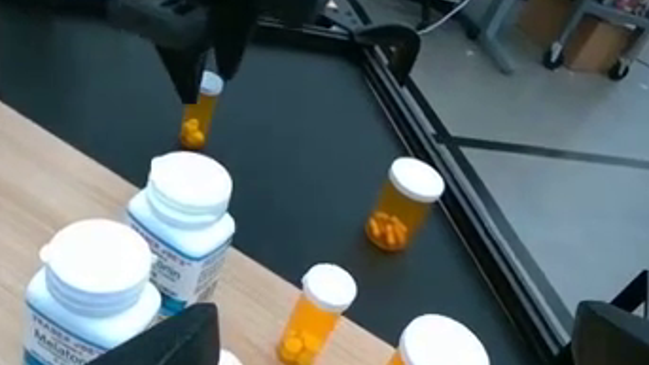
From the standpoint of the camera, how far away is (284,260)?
1.504 ft

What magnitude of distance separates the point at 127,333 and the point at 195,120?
29.3 centimetres

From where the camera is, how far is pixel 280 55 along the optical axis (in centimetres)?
70.0

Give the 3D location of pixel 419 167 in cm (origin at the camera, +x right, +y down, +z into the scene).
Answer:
(7.6, -1.2, 49.5)

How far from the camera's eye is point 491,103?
291.5 centimetres

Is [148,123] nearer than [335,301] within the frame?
No

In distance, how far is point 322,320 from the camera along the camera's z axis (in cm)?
30.9

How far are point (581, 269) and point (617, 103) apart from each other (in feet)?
5.810

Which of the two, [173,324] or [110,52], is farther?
[110,52]

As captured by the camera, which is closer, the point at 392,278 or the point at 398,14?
the point at 392,278

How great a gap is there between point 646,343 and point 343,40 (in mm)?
696

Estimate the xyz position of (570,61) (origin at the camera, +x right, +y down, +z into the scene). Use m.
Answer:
(1.479, -0.723, 3.688)

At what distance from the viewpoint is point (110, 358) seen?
0.263ft

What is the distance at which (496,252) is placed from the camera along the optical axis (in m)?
0.529

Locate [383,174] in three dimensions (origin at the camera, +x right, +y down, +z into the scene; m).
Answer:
(0.057, -0.006, 0.589)

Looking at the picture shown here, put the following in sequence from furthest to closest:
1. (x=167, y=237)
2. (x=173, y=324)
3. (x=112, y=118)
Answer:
(x=112, y=118), (x=167, y=237), (x=173, y=324)

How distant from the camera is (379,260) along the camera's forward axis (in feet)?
1.621

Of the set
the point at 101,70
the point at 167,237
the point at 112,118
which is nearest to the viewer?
the point at 167,237

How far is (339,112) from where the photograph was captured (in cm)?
65.0

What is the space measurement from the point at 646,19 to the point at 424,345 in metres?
3.936

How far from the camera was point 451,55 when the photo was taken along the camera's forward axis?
3198mm

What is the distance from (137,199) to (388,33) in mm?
527

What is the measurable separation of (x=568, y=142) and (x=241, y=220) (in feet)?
8.895
